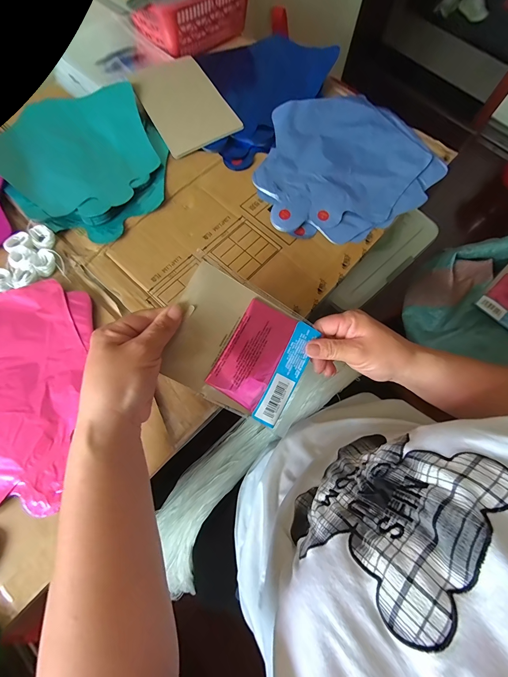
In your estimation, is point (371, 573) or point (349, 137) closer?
point (371, 573)

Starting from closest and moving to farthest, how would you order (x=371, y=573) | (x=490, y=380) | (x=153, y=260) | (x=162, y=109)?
1. (x=371, y=573)
2. (x=490, y=380)
3. (x=153, y=260)
4. (x=162, y=109)

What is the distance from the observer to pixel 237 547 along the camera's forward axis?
1.239 ft

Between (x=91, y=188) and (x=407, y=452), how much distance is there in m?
0.47

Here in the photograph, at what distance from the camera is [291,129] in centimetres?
43.6

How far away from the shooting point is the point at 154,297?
350mm

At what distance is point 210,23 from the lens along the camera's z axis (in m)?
0.49

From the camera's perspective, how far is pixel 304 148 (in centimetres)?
42.7

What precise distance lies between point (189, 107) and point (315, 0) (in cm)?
161.3

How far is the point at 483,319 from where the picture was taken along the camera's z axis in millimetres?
587

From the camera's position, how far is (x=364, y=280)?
2.706 ft

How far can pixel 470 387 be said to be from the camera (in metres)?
0.30

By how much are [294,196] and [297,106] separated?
0.18 meters

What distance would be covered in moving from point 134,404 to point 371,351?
0.22 m

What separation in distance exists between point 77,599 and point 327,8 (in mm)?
2142

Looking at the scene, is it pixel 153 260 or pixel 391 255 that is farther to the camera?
pixel 391 255

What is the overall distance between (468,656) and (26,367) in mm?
402

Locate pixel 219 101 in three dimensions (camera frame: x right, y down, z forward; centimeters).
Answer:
(-5.3, -36.8, 45.0)

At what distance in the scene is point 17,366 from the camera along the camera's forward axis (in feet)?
1.03

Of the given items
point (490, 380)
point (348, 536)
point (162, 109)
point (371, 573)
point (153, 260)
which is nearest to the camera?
point (371, 573)

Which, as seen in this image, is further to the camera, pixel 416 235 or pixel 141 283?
pixel 416 235

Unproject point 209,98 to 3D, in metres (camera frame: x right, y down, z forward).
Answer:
(-0.070, -0.373, 0.449)

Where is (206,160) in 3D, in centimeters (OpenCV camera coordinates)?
(-6.8, -25.8, 41.9)
